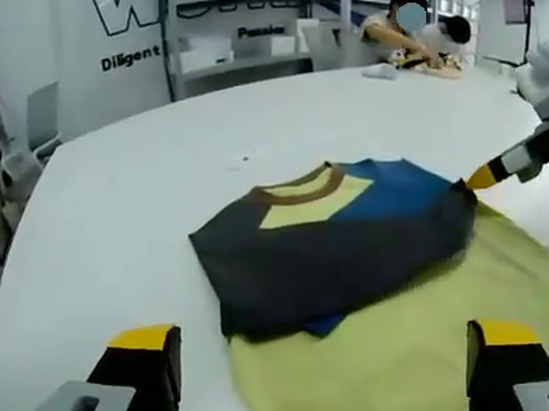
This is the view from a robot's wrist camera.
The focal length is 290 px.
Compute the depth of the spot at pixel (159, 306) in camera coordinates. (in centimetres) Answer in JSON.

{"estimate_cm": 26.7}

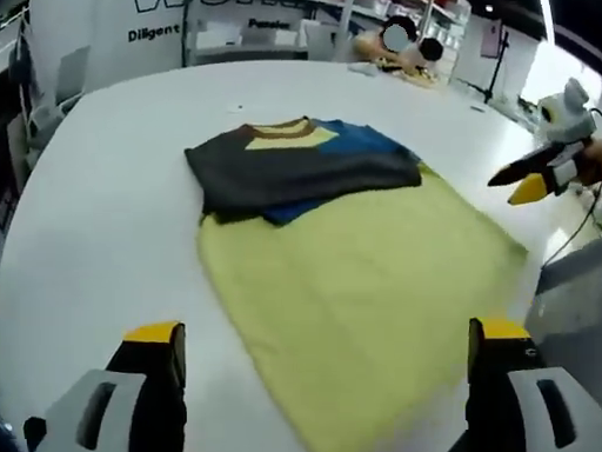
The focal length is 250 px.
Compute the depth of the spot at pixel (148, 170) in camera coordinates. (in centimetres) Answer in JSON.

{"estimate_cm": 29.7}

